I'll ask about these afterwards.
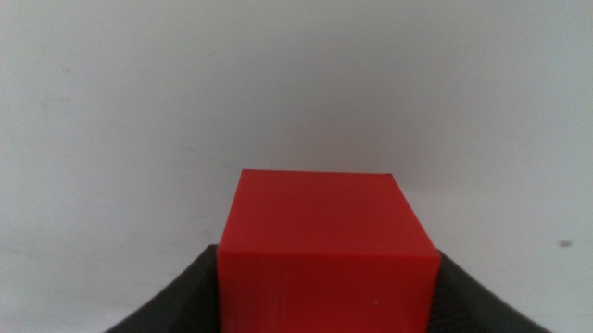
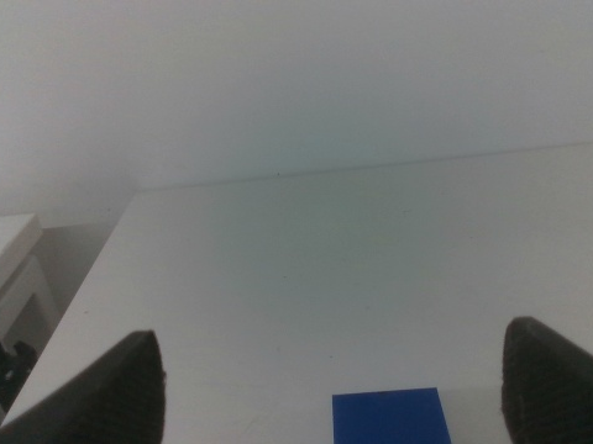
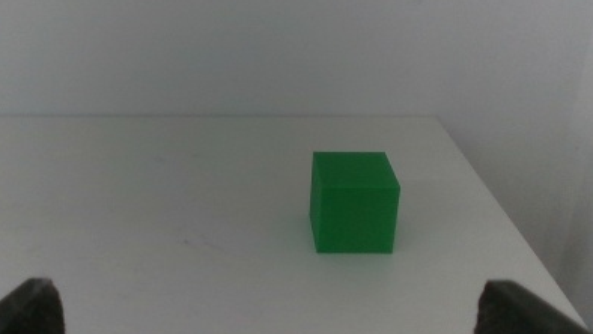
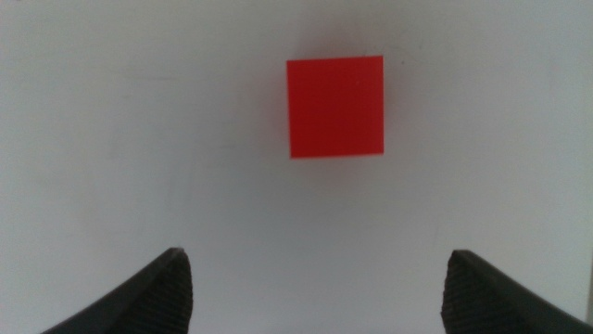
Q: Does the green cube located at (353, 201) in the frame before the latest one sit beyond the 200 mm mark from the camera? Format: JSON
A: {"answer": true}
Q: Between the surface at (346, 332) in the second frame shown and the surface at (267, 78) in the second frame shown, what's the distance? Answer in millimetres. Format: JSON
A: {"answer_mm": 299}
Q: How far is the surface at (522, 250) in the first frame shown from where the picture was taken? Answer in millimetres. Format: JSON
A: {"answer_mm": 187}
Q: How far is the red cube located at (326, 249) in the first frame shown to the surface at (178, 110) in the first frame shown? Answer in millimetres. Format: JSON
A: {"answer_mm": 106}
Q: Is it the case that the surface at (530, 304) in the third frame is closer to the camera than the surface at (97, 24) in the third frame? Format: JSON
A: {"answer": true}
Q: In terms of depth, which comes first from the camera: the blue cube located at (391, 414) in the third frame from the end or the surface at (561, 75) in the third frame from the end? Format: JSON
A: {"answer": "blue cube located at (391, 414) in the third frame from the end"}
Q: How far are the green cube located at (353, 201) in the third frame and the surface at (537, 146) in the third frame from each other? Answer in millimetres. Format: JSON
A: {"answer_mm": 361}
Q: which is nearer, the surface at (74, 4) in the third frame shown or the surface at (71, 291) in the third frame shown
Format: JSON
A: {"answer": "surface at (71, 291) in the third frame shown"}
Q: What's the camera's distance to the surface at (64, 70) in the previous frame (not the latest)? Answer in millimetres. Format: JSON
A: {"answer_mm": 624}
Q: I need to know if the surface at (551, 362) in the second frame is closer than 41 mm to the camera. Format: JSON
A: {"answer": false}
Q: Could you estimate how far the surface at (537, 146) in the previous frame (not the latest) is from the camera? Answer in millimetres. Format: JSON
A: {"answer_mm": 729}
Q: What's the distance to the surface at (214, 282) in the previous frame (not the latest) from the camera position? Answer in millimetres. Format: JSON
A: {"answer_mm": 420}
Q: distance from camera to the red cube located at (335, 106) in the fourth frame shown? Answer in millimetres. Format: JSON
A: {"answer_mm": 209}
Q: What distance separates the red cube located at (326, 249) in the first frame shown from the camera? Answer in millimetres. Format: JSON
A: {"answer_mm": 97}
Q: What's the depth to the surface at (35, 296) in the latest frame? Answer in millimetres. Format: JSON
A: {"answer_mm": 278}
